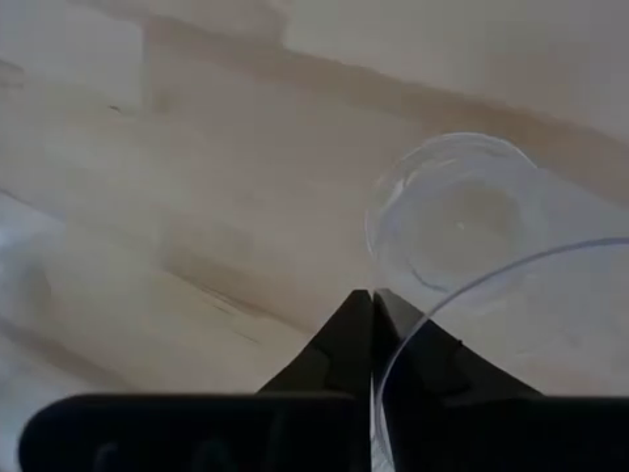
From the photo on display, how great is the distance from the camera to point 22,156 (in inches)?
11.34

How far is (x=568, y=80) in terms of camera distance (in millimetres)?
145

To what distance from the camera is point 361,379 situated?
0.201 ft

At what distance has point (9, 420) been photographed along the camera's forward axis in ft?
1.405

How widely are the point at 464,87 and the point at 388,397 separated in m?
0.125

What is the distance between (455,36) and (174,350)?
24.5cm

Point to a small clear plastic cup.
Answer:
(469, 249)

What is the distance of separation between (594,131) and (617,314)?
2.88 inches

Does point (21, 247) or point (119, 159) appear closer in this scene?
point (119, 159)

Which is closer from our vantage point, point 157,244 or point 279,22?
point 279,22

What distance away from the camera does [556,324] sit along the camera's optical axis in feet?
0.565

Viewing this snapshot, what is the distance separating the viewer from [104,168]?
0.259 metres

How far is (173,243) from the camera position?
254 millimetres

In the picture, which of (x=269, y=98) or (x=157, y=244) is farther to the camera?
(x=157, y=244)

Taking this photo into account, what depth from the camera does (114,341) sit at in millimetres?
310

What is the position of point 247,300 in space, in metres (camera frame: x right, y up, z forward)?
(-0.038, -0.037, 0.243)

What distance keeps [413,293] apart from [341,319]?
0.391ft

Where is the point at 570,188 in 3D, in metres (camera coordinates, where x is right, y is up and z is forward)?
(0.097, 0.018, 0.155)
